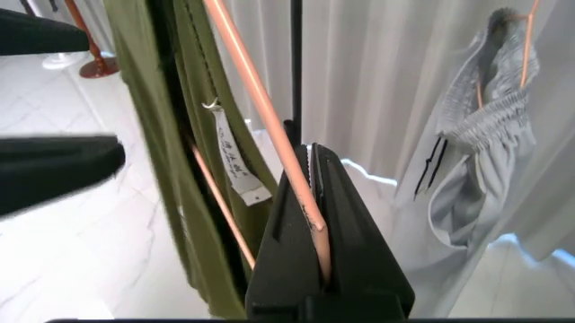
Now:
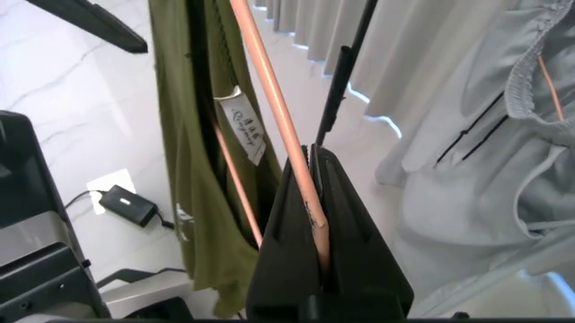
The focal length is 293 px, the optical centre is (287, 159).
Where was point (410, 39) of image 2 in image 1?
[338, 87]
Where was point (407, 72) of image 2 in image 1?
[347, 114]
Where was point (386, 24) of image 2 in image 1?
[313, 80]
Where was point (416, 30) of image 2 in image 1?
[340, 78]
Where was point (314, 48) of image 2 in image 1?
[255, 119]
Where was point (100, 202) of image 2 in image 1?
out of view
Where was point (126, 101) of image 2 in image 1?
[80, 235]
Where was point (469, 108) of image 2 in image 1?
[420, 140]
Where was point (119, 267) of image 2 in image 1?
out of view
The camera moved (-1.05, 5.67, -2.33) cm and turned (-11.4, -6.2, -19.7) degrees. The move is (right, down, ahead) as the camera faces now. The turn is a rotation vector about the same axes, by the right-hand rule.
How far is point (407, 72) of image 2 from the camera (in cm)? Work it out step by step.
In image 1: (347, 114)
Lens distortion: small
With the camera's turn undone = (347, 114) rotated by (11.4, 6.2, 19.7) degrees = (407, 81)
Disparity in y = 81 - 72 = 9 px, too small to triangulate
Estimated depth ~ 138.2 cm
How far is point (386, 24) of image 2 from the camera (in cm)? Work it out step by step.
In image 1: (313, 80)
Lens distortion: small
With the camera's turn undone = (313, 80) rotated by (11.4, 6.2, 19.7) degrees = (386, 33)
Disparity in y = 33 - 24 = 9 px, too small to triangulate
Estimated depth ~ 135.3 cm
